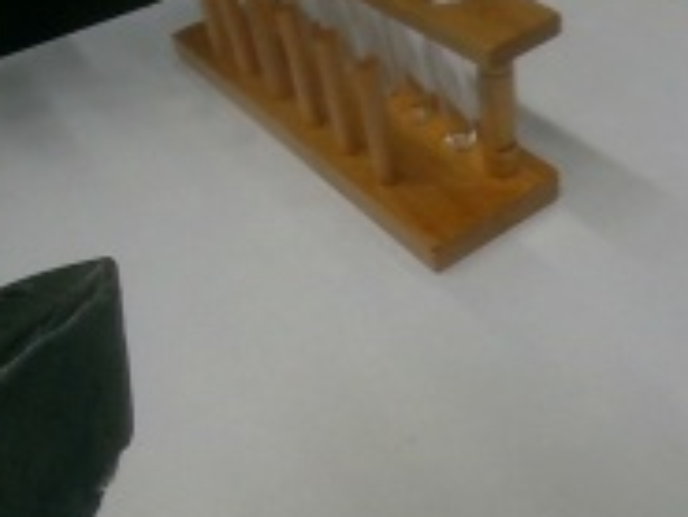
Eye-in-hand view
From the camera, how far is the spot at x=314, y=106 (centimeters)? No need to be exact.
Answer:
37 centimeters
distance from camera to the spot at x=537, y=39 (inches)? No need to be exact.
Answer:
11 inches
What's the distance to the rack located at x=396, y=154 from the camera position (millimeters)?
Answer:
351 millimeters
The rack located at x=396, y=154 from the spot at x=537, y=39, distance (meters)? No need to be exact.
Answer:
0.09 meters
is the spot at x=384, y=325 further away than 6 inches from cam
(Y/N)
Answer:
Y
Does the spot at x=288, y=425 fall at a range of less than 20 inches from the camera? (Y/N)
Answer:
Y
